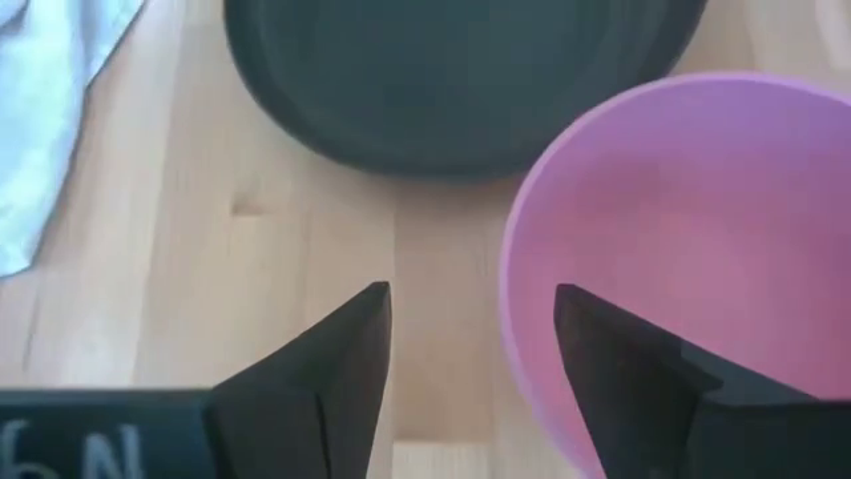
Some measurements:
Question for the scene: gripper goes 10 cm ahead in its facing direction — is the black plate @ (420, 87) still beyond it?
Answer: yes
Report the distance the pink bowl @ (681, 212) lies ahead of the fingertips along the gripper's heading.
Answer: around 9.9 cm
From the wrist camera, does the cloth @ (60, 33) show up left or right of the gripper?
Answer: left
Is the pink bowl positioned to the left or right of the gripper in this frame?
Answer: right
On which side, left or right, of the fingers is the black plate?
Answer: left
how far ahead of the gripper tips is the cloth along its axis
Answer: around 19.9 cm
